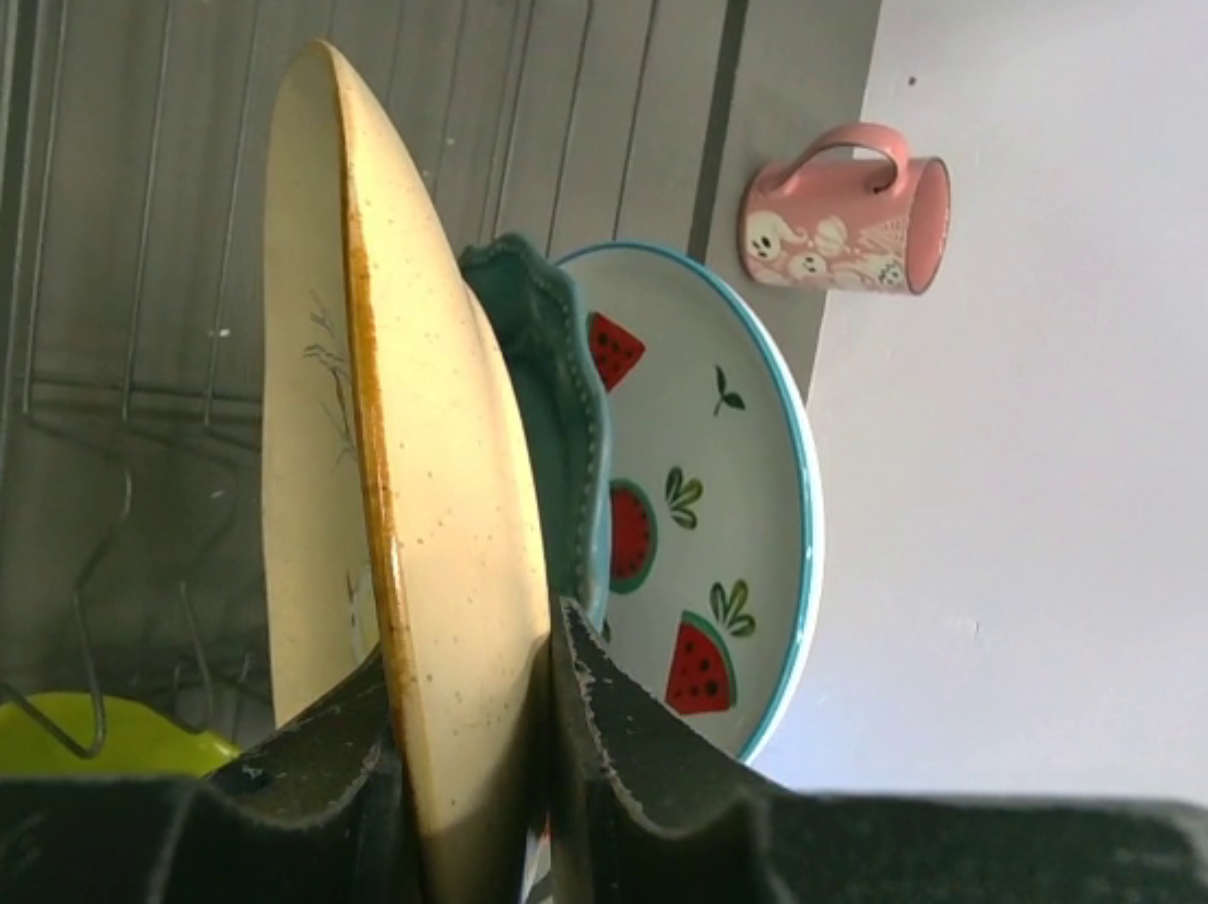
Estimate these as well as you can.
Is the glossy pink-red ceramic mug narrow enough to fit between gripper fingers that open to 80 millimeters?
A. Yes
B. No
Answer: B
On the screen, to get to the glossy pink-red ceramic mug, which vertical direction does the plate at column 717, row 479 need to take?
A. down
B. up
Answer: B
Thinking about the glossy pink-red ceramic mug, would the plate at column 717, row 479 need to go farther away from the camera or closer to the camera to end up in the same spot?
A. closer
B. farther
Answer: B
hey, quick one: which side does the glossy pink-red ceramic mug need to scoot toward to be centred horizontally in the picture?
A. right
B. left
Answer: B
